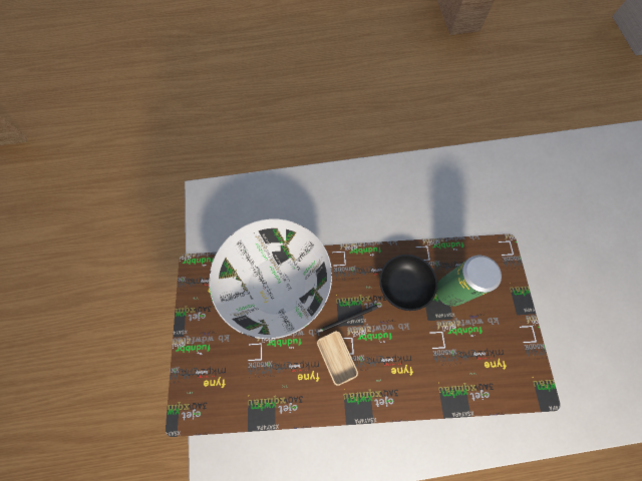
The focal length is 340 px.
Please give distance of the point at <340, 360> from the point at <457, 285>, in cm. 22.2
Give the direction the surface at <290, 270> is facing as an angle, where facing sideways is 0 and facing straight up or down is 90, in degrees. 90
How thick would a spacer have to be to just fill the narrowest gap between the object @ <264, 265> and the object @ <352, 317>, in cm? 4.2
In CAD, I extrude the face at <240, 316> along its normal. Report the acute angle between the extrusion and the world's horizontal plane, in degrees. 33
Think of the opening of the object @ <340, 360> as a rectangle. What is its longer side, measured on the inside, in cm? 7.3
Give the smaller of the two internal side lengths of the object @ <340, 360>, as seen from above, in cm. 3.8
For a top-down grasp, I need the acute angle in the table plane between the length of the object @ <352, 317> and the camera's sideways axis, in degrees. 22
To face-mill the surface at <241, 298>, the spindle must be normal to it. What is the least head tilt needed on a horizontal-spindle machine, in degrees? 40
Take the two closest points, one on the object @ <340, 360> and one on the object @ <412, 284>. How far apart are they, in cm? 9.5
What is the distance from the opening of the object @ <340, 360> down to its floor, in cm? 1.4
